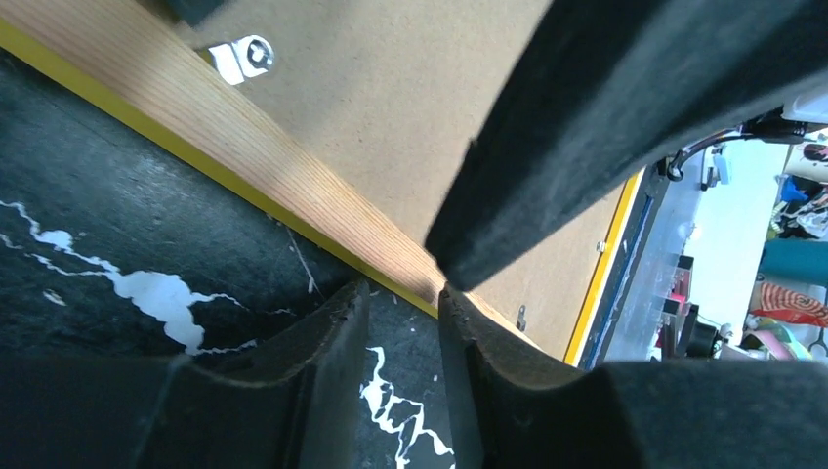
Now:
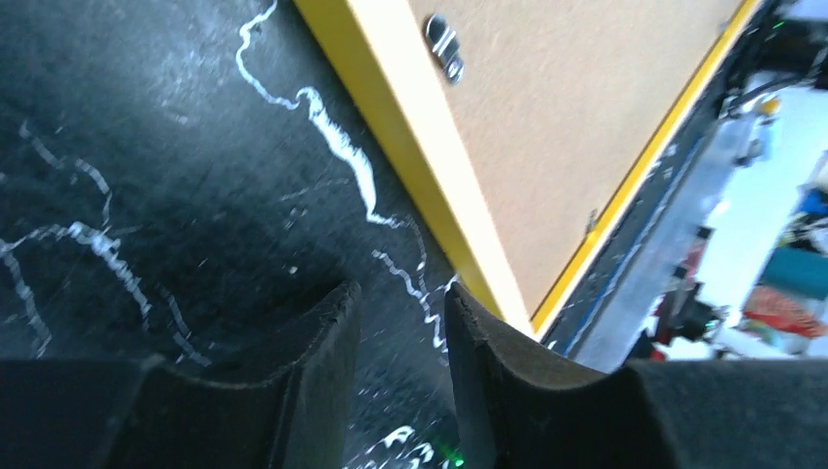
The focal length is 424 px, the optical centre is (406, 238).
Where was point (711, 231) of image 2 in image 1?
[690, 260]
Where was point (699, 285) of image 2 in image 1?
[695, 308]
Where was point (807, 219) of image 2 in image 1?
[788, 209]
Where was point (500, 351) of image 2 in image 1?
on the gripper
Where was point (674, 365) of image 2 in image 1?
on the gripper
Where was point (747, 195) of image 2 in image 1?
[727, 194]
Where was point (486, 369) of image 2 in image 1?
on the gripper
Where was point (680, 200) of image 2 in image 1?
[646, 255]
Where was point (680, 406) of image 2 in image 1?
on the gripper
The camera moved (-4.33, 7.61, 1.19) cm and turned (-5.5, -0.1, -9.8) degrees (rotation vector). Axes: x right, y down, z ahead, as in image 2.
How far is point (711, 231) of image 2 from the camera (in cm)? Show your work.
Same point in image 1: (690, 260)
Lens distortion: small
Corrected for the turn = (690, 260) rotated by (5.5, 0.1, 9.8) degrees = (685, 267)
Parallax in y = 267 - 231 = 36 px
Pixels from centre = 267 - 238 = 29 px
Depth = (focal length × move down - pixels from centre × move ahead) / parallax = (424 × 7.61 - 29 × 1.19) / 36 = (3226.64 - 34.51) / 36 = 3192.13 / 36 = 88.7 cm
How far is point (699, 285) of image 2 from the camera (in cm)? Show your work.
Same point in image 1: (695, 308)
Lens distortion: small
Corrected for the turn = (695, 308) rotated by (5.5, 0.1, 9.8) degrees = (679, 314)
Parallax in y = 314 - 285 = 29 px
Pixels from centre = 314 - 238 = 76 px
Depth = (focal length × move down - pixels from centre × move ahead) / parallax = (424 × 7.61 - 76 × 1.19) / 29 = (3226.64 - 90.44) / 29 = 3136.2 / 29 = 108.1 cm
